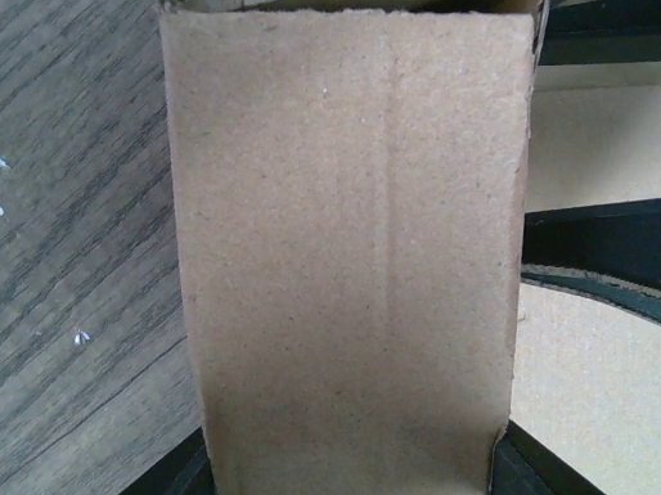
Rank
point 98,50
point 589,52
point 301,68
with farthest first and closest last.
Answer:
point 98,50 → point 589,52 → point 301,68

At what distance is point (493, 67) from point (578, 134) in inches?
4.47

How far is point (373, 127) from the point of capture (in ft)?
0.22

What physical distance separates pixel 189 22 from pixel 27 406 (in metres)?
0.16

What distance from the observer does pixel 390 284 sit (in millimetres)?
72

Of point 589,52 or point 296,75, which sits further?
point 589,52

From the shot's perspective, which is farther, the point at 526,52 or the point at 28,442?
the point at 28,442

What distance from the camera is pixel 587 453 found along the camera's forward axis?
6.99 inches

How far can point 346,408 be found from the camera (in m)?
0.07

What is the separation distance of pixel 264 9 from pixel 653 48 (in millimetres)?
101

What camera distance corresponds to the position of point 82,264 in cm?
16.6

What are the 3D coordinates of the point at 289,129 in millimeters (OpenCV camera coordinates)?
(-5, -16, 68)

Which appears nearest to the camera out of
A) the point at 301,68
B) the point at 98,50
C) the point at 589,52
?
the point at 301,68

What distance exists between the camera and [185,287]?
72mm

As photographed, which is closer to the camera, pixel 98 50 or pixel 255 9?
pixel 255 9

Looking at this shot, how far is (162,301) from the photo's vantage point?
6.63 inches

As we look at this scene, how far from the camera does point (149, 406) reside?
0.568ft

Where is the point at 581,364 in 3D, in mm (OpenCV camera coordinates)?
(89, 42, 173)

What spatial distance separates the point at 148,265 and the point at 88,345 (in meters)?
0.03

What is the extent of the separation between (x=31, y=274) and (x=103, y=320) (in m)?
0.03

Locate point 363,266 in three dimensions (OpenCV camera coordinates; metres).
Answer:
(0.005, 0.003, 0.072)

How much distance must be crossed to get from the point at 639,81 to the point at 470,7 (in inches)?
4.62

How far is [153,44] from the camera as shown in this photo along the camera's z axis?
6.22 inches
